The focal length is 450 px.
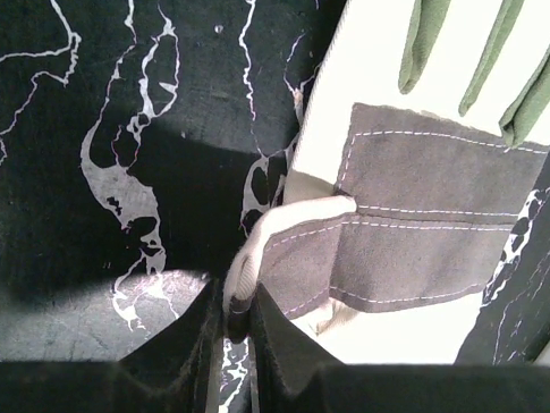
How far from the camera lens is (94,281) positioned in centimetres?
13.8

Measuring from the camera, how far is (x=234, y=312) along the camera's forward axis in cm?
12.8

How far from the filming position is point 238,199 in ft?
0.509

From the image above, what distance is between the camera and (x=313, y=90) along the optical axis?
0.149 metres

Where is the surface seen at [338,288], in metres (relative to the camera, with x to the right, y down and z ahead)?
(0.024, 0.032, 0.171)

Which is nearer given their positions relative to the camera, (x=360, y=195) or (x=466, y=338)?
(x=360, y=195)

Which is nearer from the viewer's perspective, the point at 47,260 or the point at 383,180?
the point at 47,260

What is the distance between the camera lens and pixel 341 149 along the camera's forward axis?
6.22 inches

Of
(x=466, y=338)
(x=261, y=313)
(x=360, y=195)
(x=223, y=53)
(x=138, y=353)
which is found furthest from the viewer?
(x=466, y=338)

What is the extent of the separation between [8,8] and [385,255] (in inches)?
5.64

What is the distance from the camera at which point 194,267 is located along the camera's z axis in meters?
0.156

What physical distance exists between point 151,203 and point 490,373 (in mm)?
120

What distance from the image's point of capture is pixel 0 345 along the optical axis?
129 mm

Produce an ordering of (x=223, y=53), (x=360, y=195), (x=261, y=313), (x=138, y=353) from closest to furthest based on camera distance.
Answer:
(x=138, y=353), (x=261, y=313), (x=223, y=53), (x=360, y=195)

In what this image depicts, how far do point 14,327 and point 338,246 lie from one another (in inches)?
4.43

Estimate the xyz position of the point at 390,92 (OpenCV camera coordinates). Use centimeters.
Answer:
(4.0, -3.9, 15.9)

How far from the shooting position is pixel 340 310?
0.175 meters

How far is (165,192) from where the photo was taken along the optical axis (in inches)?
5.53

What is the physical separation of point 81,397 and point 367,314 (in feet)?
0.523

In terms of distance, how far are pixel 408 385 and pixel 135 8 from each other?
11.8cm

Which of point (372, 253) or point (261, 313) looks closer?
point (261, 313)

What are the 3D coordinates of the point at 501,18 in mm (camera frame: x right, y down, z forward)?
(81, -67, 170)

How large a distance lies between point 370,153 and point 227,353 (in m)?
0.096
